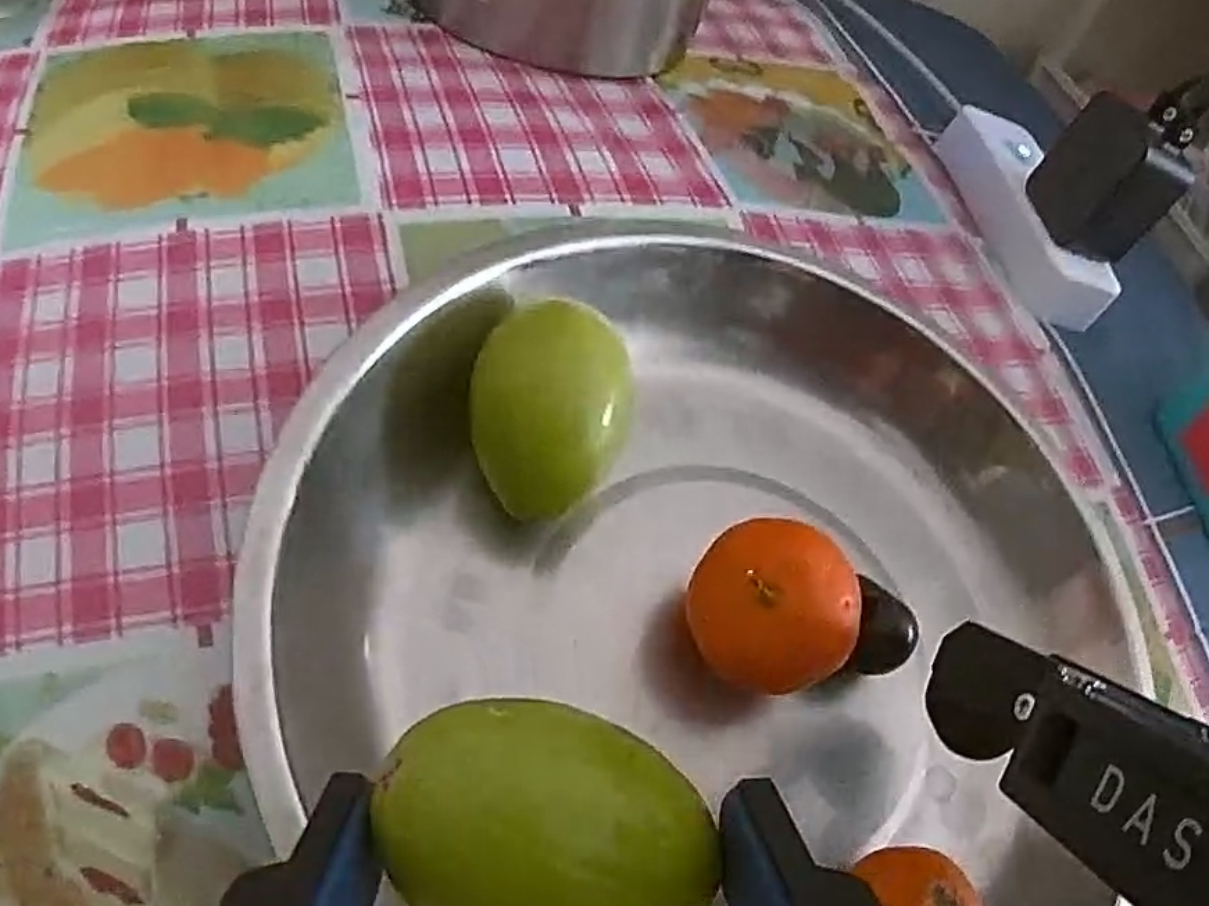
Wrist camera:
From this photo, how wide is the orange at column 776, row 586 in cm?
3.9
Report the point-to-point distance between the green mango-like fruit at column 544, row 837 and the orange at column 776, row 586. I need it in cm.
9.5
